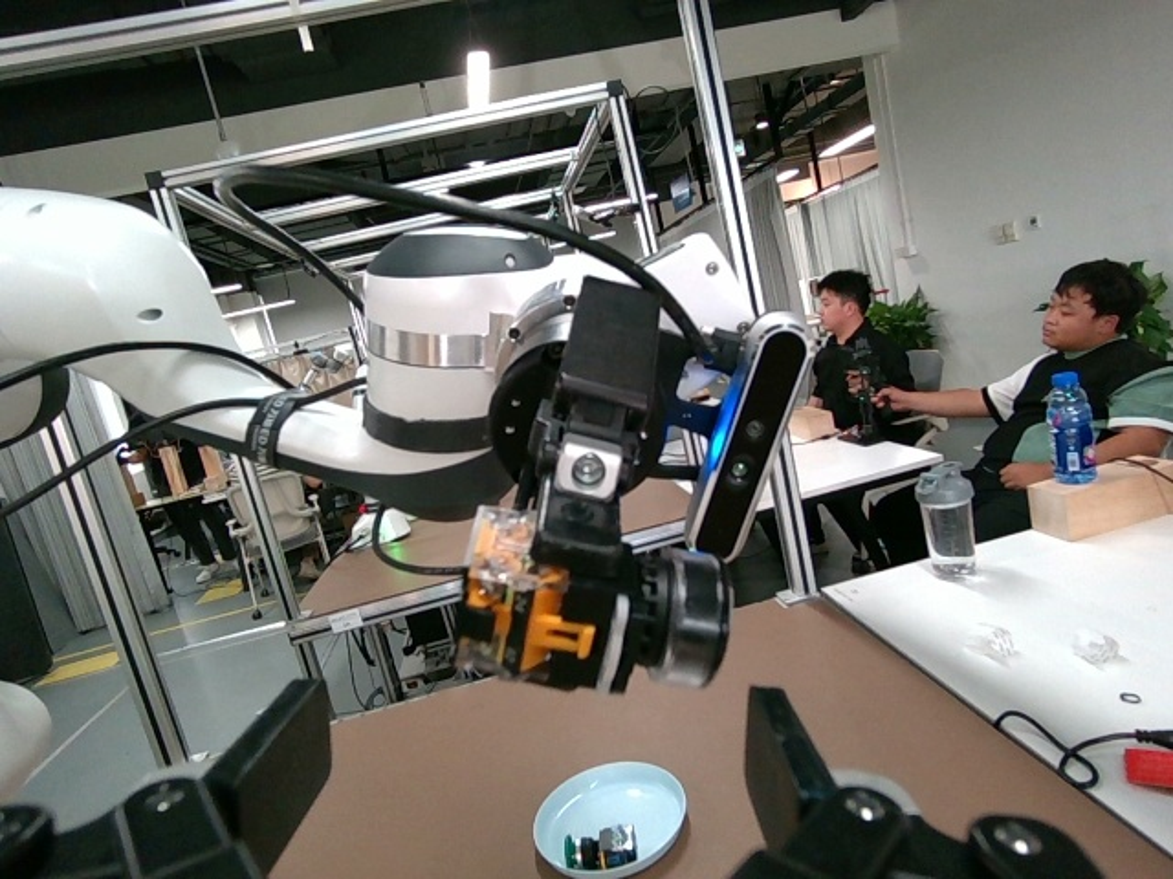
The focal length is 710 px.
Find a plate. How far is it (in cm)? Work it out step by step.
Location: (642, 795)
Edges: (536, 820), (682, 820)
Span in the image = 682 - 536 = 146 px
True span ≈ 17.7 cm
Distance = focal length · true span / span in the image = 710 · 17.7 / 146 = 86.1 cm
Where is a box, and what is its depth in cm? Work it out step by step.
Location: (1126, 495)
Edges: (1095, 480), (1109, 529)
Span in the image = √((1109 - 1095)² + (529 - 480)²) = 51 px
True span ≈ 10.0 cm
Distance = focal length · true span / span in the image = 710 · 10.0 / 51 = 139.2 cm
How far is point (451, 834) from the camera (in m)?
0.892
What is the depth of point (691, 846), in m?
0.784
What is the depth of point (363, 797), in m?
1.009
